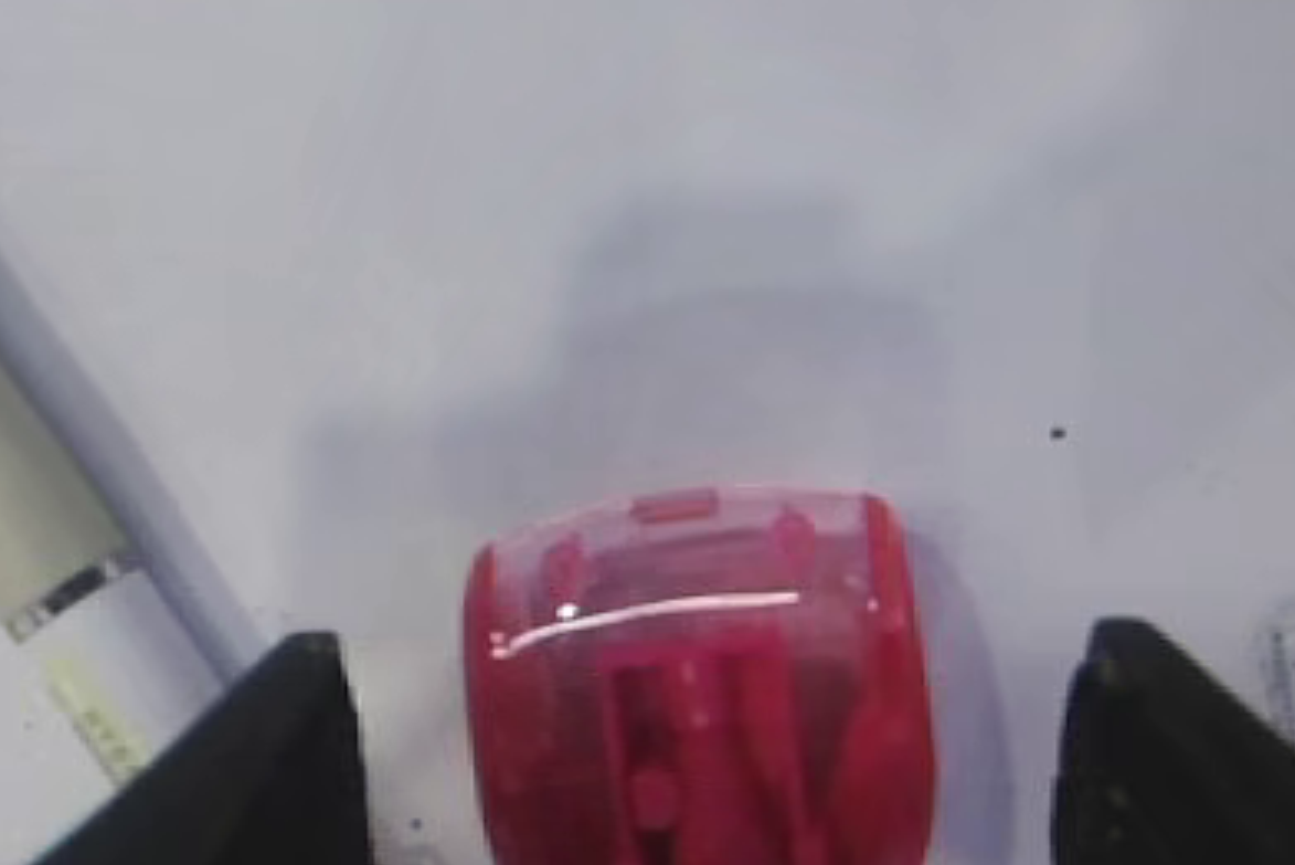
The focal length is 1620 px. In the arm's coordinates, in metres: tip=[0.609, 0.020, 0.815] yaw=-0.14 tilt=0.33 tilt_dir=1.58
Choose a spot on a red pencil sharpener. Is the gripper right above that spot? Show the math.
Red pencil sharpener: at (707, 740)
Where the gripper would land: (702, 636)
Gap right in the picture: about 0.000 m
Gap up in the picture: about -0.009 m
Picture right, in the arm's axes = (cos(yaw), sin(yaw)) = (cos(-0.14), sin(-0.14)) = (0.990, -0.140)
Picture up, in the arm's axes = (-sin(yaw), cos(yaw)) = (0.140, 0.990)
Move = gap right * picture right + gap up * picture up = 0.000 * (0.990, -0.140) + (-0.009) * (0.140, 0.990) = (-0.001, -0.009) m
New position = tip + move = (0.609, 0.020) + (-0.001, -0.009) = (0.608, 0.011) m
Distance to move = sqrt((-0.001)^2 + (-0.009)^2) = 0.009 m
Lined up (within 0.02 m)? 0.009 < 0.02, so yes
